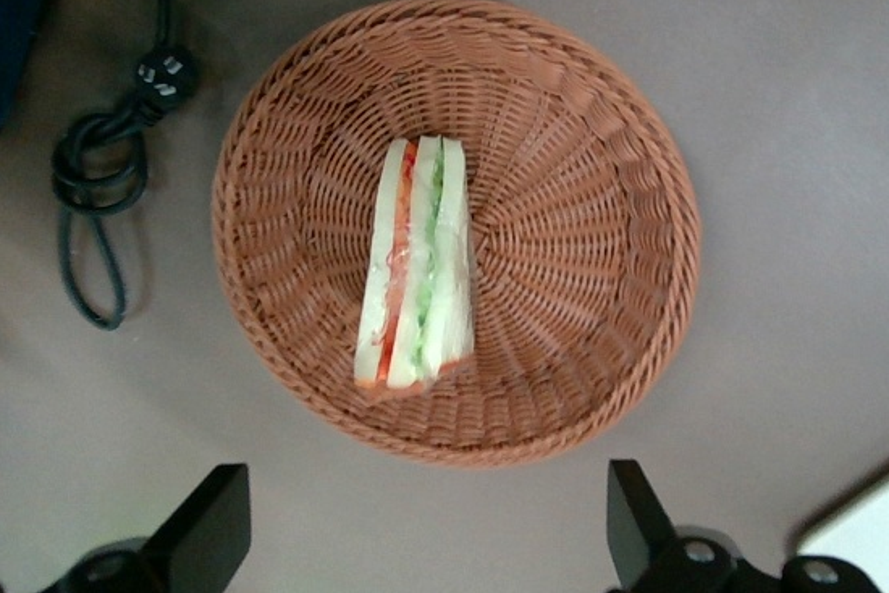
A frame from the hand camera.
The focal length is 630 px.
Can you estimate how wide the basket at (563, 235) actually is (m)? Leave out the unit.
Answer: 0.291
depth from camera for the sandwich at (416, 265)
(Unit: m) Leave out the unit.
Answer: 0.339
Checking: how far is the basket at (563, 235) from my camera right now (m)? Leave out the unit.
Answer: 0.401
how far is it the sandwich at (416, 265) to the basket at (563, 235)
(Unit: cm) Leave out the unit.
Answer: 10.5
